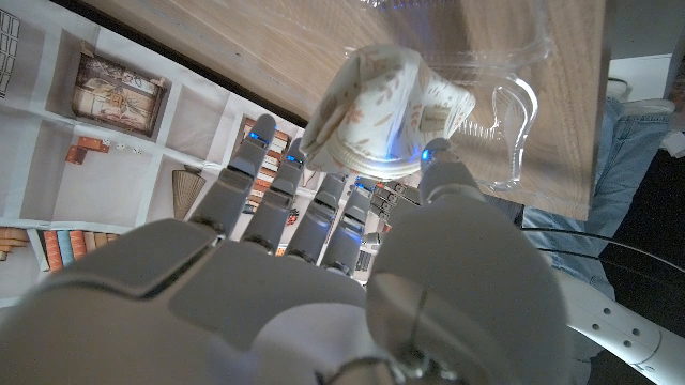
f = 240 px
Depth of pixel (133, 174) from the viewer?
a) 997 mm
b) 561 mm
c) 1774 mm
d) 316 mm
b)
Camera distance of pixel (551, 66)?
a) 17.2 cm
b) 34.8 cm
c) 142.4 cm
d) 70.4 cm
a)
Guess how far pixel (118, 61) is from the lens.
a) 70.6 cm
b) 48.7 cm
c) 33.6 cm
b)
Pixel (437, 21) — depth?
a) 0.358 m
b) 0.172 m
b)
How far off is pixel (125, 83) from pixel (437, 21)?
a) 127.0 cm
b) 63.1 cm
b)
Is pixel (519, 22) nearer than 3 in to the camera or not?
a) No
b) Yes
a)
